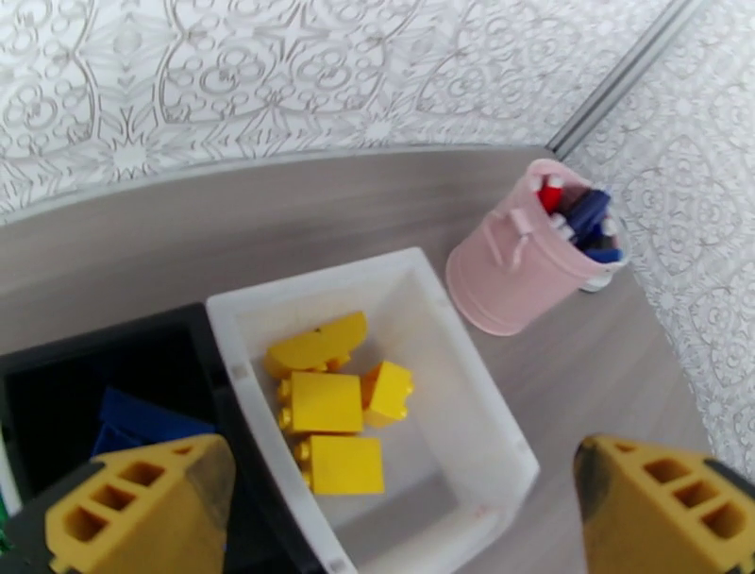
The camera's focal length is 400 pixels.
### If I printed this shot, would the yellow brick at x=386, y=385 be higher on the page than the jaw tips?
Yes

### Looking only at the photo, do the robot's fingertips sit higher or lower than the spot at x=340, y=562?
Higher

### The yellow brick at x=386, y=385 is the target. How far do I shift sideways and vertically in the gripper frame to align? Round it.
Left 1 centimeter / down 7 centimeters

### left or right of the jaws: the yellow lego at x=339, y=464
Left

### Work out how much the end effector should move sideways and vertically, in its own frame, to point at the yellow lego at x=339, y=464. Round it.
Left 3 centimeters, then down 9 centimeters

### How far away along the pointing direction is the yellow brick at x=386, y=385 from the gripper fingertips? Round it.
11 centimeters

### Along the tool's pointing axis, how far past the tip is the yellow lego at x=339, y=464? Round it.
6 centimeters

